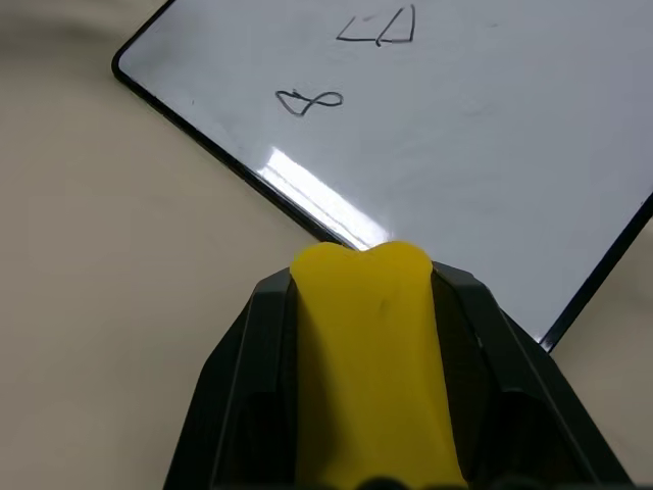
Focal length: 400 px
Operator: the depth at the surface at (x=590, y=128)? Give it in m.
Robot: About 0.178 m.
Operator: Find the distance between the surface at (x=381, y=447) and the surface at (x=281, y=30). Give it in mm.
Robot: Estimated: 223 mm.
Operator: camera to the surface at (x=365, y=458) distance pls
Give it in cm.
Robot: Approximately 7.5 cm.
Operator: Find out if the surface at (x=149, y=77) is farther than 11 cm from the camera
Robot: Yes.
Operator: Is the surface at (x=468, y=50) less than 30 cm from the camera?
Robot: Yes.
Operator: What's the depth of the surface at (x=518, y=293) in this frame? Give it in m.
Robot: Around 0.166 m.
